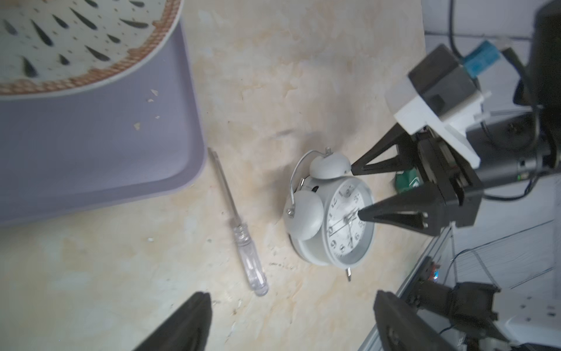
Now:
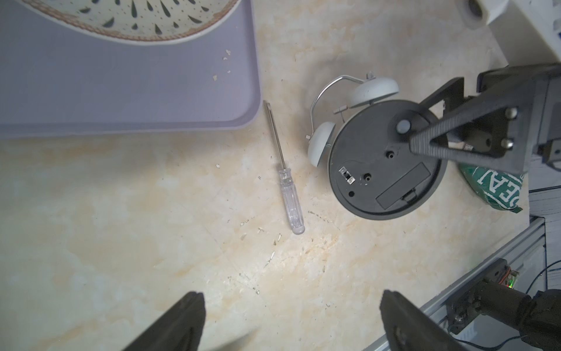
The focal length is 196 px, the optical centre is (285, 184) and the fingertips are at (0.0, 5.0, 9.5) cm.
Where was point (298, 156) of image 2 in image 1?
[254, 206]
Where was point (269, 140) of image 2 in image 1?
[219, 193]
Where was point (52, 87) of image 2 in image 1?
out of view
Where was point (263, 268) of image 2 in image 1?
[223, 346]
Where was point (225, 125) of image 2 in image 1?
[159, 188]
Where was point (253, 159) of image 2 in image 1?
[199, 220]
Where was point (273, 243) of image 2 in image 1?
[232, 312]
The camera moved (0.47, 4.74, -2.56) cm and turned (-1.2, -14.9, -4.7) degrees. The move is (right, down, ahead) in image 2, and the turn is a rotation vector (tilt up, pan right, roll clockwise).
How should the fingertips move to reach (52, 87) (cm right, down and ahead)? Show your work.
In image 1: out of view, so can't triangulate
Estimated depth ≈ 14.8 cm
Right of the camera ≈ -17.6 cm
Down from the camera ≈ -6.8 cm
From the fingertips = (right, down, depth) − fingertips = (-17.6, -6.8, 14.8) − (0.0, 5.0, 9.5) = (-17.6, -11.8, 5.3) cm
Between the fingers? no
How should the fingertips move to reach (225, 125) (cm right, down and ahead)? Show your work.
In image 1: (159, 188)
Lens distortion: small, but non-square pixels can throw off triangulation
Estimated depth ≈ 19.4 cm
Right of the camera ≈ -6.0 cm
Down from the camera ≈ -5.4 cm
From the fingertips = (right, down, depth) − fingertips = (-6.0, -5.4, 19.4) − (0.0, 5.0, 9.5) = (-6.0, -10.4, 9.9) cm
Between the fingers? no
